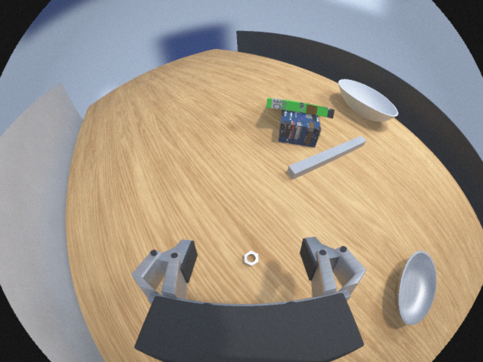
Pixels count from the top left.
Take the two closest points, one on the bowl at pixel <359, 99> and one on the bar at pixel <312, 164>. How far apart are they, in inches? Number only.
2.9
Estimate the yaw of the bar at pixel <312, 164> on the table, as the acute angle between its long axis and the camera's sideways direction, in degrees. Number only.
24
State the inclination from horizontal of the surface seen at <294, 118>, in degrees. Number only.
0
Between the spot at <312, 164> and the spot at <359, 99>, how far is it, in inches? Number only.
12.7
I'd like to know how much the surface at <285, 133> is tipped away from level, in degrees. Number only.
90
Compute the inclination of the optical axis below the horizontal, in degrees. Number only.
56
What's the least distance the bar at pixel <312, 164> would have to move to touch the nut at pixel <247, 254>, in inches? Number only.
4.0
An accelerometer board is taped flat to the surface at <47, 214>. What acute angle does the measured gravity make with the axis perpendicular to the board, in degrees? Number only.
90
